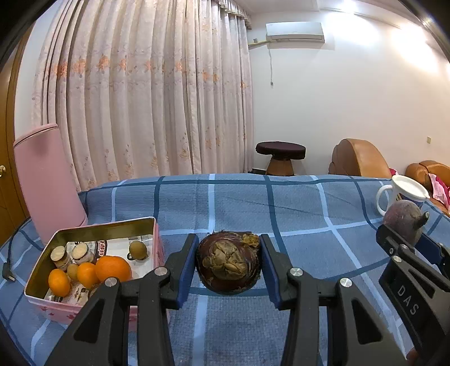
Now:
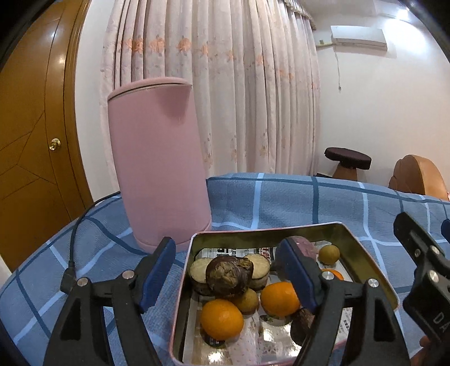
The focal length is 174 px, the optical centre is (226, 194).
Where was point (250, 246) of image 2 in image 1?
[93, 239]
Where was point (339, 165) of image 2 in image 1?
[272, 158]
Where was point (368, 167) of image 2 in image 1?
[303, 157]
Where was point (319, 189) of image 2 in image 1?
[161, 187]
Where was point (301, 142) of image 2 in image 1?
[230, 141]
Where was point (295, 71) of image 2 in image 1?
[222, 72]
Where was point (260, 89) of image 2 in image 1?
[178, 95]
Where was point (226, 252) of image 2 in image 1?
[77, 244]
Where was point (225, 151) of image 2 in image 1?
[145, 160]
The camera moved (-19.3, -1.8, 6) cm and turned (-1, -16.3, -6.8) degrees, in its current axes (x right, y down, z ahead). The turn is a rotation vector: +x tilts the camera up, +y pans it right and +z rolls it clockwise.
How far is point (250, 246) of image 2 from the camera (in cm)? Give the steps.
Match in image 1: (93, 239)
Lens distortion: too large to triangulate
Depth ≈ 21.3 cm
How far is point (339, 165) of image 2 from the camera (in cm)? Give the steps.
Match in image 1: (272, 158)
Lens distortion: too large to triangulate
Depth ≈ 172.8 cm
